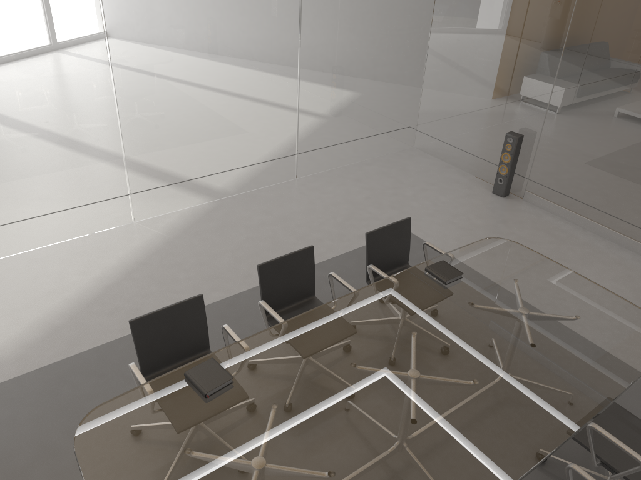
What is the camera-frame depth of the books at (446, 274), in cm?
351.2
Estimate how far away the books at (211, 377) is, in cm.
265.9
